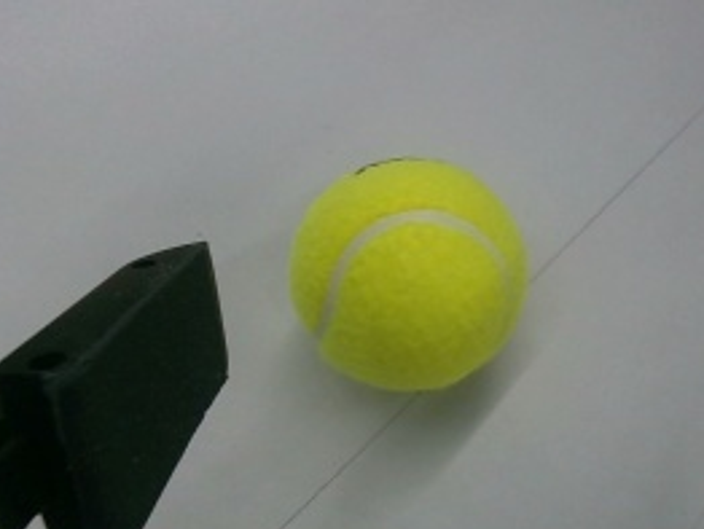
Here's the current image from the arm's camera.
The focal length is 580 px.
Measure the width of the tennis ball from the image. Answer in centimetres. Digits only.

6.2

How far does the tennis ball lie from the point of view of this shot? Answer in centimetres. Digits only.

13.7

